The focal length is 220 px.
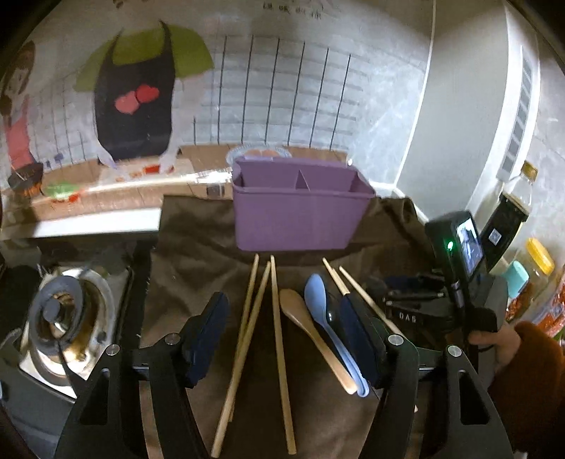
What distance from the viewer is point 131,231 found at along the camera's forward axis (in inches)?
11.96

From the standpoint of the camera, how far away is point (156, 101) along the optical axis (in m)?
0.26

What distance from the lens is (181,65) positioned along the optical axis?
22.7 centimetres

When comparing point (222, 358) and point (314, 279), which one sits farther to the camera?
point (314, 279)

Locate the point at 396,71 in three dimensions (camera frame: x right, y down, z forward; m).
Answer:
(0.214, -0.317, 0.279)

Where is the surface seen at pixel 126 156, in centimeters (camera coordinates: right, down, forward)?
(-28.4, -14.9, 29.8)

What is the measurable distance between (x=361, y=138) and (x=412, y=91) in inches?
6.48

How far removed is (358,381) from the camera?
0.582 feet

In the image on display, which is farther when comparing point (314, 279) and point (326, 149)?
point (326, 149)

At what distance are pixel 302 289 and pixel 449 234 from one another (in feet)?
0.59

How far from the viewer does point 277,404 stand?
159 millimetres

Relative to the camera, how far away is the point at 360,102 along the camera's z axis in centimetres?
32.1

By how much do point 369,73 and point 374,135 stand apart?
126 millimetres

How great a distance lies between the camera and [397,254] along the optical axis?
33.0 cm

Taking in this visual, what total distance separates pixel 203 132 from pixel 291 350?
1.125ft

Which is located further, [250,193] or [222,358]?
[250,193]

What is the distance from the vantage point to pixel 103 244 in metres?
0.27

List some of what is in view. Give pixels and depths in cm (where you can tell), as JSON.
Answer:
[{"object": "purple divided utensil holder", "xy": [300, 207], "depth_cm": 26.3}, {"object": "brown cloth", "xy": [197, 255], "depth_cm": 26.9}, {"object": "wooden spoon", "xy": [310, 332], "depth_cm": 21.9}, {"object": "gas stove burner", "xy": [66, 313]}, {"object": "cartoon sticker", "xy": [134, 99], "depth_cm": 23.7}, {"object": "light blue spoon", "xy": [321, 319], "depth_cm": 22.1}]
